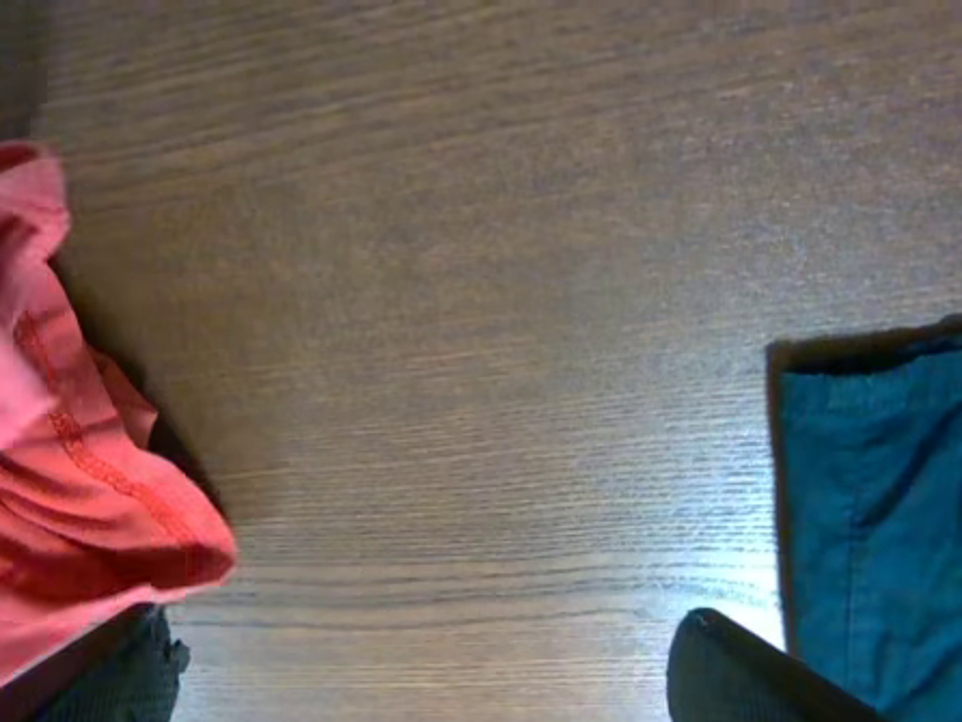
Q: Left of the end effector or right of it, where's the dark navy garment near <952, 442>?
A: right
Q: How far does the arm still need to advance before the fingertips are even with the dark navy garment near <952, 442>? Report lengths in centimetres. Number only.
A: 11
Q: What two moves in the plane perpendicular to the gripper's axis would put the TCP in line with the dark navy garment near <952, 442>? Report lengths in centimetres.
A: 16 right; 3 down
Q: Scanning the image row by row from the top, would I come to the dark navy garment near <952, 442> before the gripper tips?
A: yes
